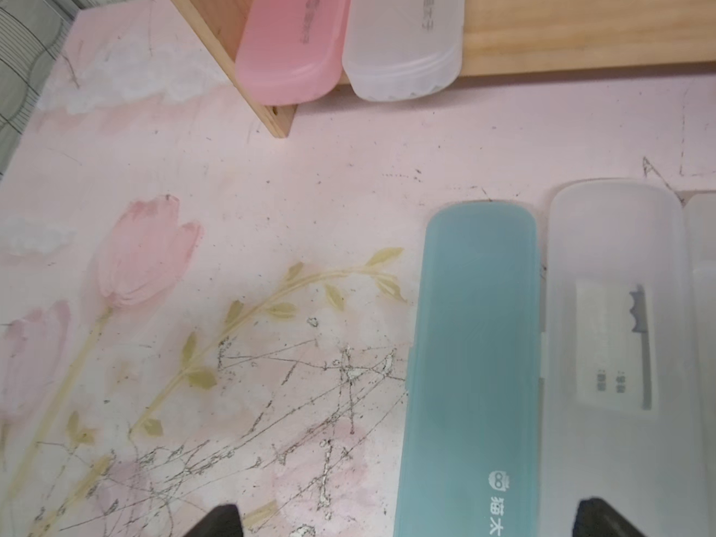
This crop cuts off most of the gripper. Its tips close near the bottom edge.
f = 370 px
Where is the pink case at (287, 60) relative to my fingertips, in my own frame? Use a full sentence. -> The three-part move needed to put the fingertips on the pink case at (287, 60) is 79 mm left, 118 mm up and 219 mm forward.
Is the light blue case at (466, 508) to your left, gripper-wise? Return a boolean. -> false
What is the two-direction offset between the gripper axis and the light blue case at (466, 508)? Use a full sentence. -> In the gripper frame, pointing the fingers straight at the light blue case at (466, 508) calls for a shift of 32 mm right and 91 mm down.
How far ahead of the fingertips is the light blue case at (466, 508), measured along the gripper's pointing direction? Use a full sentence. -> Ignoring sideways offset, the light blue case at (466, 508) is ahead of the fingertips along the approach axis by 72 mm.
